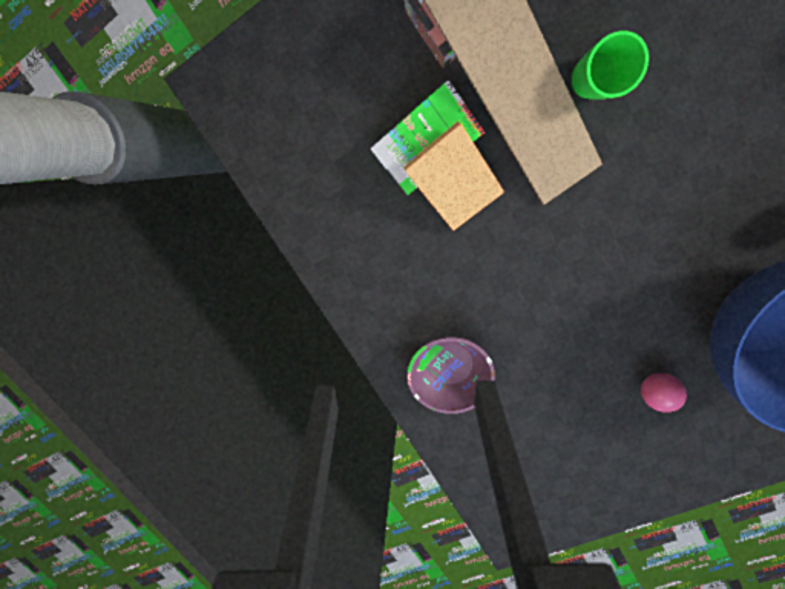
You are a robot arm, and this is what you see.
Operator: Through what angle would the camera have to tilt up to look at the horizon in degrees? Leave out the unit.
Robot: 70
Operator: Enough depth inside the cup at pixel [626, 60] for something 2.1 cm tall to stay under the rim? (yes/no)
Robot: yes
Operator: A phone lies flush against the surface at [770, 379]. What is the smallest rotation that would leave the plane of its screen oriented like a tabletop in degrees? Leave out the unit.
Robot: 49
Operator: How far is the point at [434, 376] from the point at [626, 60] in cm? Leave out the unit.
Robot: 36.7
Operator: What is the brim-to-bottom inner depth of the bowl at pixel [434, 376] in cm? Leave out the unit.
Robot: 2.9
